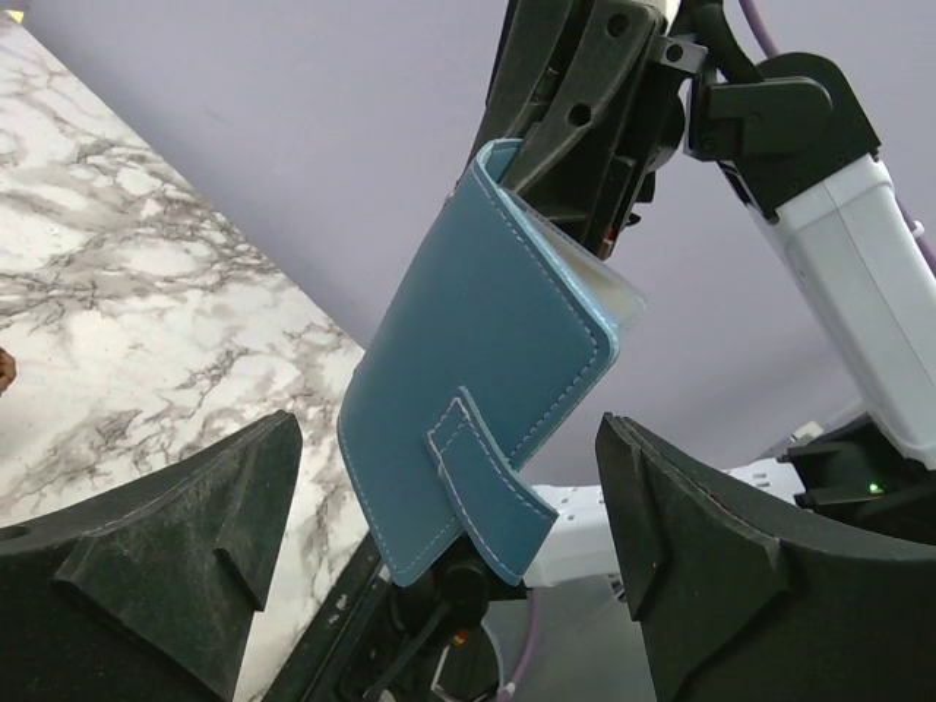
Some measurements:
How much farther forward along the gripper's pointing direction is the card holder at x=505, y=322 than the fingertips?
1) 0.02 metres 2) 0.03 metres
-> 1
gripper to the card holder: go left or go right?
1) left 2) right
-> 2
